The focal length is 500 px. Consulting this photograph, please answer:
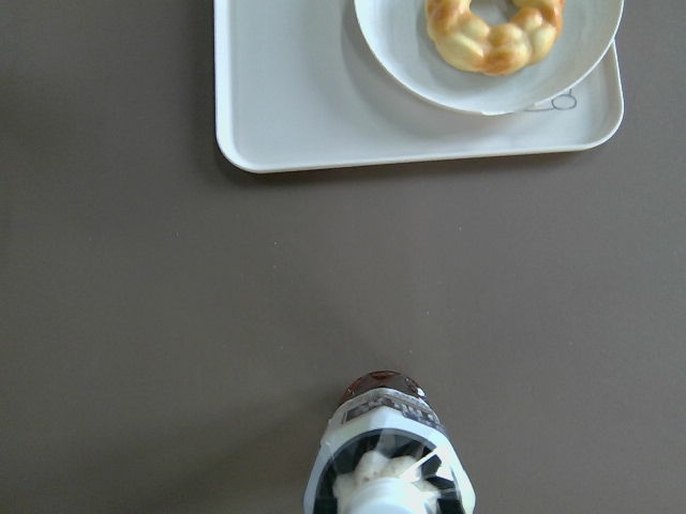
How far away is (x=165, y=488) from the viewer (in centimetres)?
35.8

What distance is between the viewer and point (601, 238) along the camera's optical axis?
365mm

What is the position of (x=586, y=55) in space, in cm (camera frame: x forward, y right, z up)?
(36.8, 18.0, 14.9)

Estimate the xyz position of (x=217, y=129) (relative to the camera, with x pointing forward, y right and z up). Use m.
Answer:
(0.381, -0.098, 0.097)

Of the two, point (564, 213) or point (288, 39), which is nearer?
point (564, 213)

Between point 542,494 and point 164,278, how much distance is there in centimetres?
31.5

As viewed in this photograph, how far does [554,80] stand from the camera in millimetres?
372

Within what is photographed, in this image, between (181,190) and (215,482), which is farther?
(181,190)

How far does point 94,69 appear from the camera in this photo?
16.08 inches

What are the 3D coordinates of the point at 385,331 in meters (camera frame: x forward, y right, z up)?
(0.365, 0.030, -0.056)

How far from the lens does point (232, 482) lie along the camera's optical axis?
1.168 feet

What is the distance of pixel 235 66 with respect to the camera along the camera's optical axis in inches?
15.73

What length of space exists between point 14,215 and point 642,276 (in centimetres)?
48.4

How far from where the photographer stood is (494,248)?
0.369 m

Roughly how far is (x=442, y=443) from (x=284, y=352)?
0.171 meters

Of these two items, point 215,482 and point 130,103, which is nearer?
point 215,482

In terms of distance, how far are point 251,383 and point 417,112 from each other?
242mm

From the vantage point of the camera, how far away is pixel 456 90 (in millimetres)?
383

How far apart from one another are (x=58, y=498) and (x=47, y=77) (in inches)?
13.06

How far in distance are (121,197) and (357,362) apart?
0.225m

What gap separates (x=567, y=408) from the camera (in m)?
0.350
